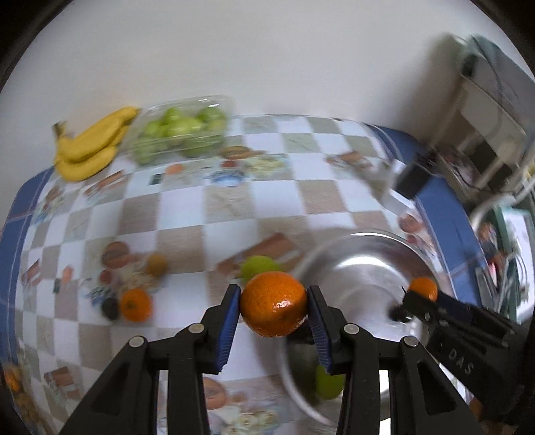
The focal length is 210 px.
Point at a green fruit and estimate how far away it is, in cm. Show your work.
Position in the image: (255, 265)
Endpoints: (241, 273), (273, 260)
Apparent size = √((273 − 241)² + (273 − 260)²) = 35 px
Actual size ≈ 3.5 cm
Distance from the camera = focal length × actual size / apparent size = 210 × 3.5 / 35 = 21.0 cm
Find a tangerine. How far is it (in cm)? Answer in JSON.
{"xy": [274, 298], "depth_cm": 10.3}
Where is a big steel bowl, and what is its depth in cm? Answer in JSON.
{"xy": [363, 271], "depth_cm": 24.0}
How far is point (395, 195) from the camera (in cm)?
27.5
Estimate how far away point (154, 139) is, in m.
0.26
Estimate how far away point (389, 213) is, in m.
0.29
